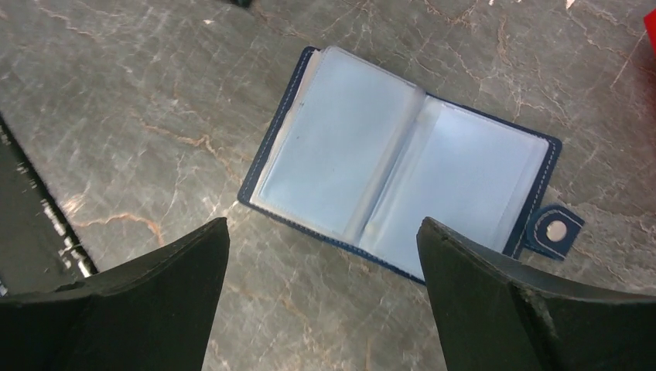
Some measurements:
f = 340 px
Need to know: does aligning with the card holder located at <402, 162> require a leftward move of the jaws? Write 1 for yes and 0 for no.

0

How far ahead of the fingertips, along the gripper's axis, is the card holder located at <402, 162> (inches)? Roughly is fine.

2

